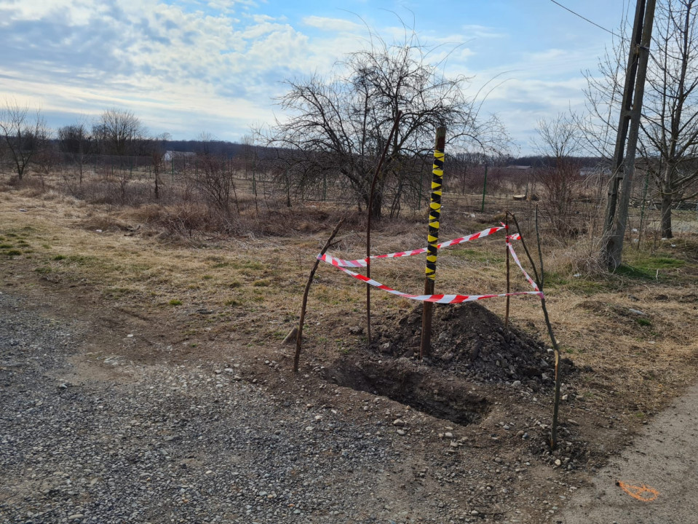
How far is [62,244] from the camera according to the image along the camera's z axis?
395 inches

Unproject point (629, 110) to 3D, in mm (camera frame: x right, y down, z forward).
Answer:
(5149, -2768, 8602)

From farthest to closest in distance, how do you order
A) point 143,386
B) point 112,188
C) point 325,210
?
point 112,188
point 325,210
point 143,386

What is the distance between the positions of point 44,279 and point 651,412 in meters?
8.21

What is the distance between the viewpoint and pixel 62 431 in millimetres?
3475

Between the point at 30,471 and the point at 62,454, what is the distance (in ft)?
0.70

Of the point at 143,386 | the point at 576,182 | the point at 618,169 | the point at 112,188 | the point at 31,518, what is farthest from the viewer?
the point at 112,188

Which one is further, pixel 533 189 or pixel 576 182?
pixel 533 189

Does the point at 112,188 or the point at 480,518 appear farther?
the point at 112,188

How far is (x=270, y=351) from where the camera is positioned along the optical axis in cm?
493

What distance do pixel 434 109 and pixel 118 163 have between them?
110 ft

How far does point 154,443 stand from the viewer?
3.37 meters

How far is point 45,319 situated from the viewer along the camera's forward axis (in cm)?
579

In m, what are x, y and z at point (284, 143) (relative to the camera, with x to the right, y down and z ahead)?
(-2.13, -3.95, 15.59)

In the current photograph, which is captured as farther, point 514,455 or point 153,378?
point 153,378

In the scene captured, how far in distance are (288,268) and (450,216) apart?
986 cm

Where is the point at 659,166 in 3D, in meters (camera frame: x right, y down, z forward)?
(8.30, -2.56, 12.57)

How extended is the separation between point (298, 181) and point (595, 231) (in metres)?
9.40

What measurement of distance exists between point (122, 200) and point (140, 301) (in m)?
13.1

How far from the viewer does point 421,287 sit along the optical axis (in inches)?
304

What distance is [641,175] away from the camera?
12094mm

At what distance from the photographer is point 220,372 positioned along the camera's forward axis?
450 centimetres

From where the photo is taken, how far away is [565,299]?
7.29 metres
